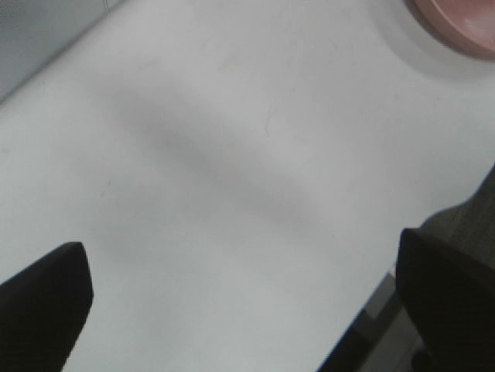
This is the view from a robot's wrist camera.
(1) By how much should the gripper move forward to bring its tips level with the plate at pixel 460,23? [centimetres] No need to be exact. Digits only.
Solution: 30
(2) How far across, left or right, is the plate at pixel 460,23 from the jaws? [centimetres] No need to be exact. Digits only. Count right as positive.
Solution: 22
